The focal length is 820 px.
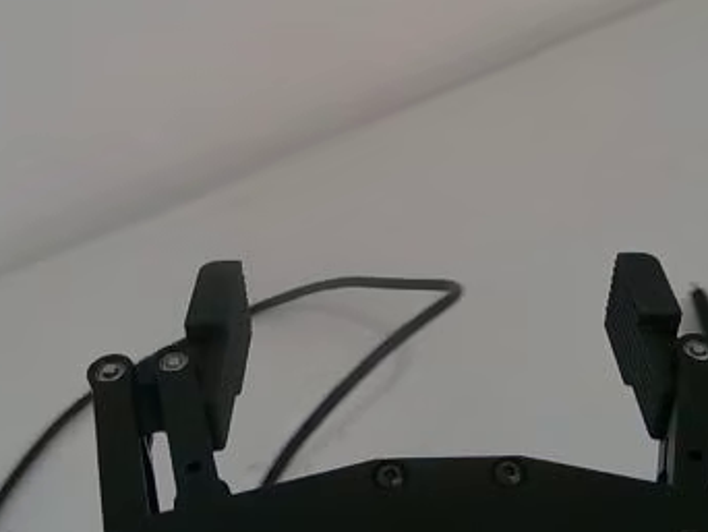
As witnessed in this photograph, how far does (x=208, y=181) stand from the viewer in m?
0.557

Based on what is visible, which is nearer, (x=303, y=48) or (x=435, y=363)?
(x=435, y=363)

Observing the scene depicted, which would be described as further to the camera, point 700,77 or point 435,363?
point 700,77

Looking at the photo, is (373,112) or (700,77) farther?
(373,112)

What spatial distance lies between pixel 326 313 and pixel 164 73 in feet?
0.639

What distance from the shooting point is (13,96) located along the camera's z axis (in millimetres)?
474

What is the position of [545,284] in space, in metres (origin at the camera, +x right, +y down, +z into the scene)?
(0.091, 0.009, 0.382)

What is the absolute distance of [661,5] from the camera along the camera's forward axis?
60.1cm

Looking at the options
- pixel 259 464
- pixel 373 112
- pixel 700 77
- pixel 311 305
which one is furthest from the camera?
pixel 373 112

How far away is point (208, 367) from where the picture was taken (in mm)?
152

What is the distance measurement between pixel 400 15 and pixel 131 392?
0.443m

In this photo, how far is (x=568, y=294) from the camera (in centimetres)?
37.2

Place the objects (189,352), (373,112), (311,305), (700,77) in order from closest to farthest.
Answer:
(189,352) < (311,305) < (700,77) < (373,112)

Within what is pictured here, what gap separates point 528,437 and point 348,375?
0.091m

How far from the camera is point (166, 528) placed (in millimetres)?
107

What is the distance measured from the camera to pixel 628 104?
0.496 metres

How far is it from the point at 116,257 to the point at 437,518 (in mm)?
439

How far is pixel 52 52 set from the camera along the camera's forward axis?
0.468 metres

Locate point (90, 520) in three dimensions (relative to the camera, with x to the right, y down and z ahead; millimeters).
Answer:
(-108, 104, 344)

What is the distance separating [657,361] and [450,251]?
10.92 inches

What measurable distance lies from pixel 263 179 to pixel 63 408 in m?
0.203

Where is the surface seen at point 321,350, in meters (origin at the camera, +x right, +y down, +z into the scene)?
(-0.015, 0.040, 0.390)

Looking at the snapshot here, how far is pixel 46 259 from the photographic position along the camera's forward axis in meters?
0.536
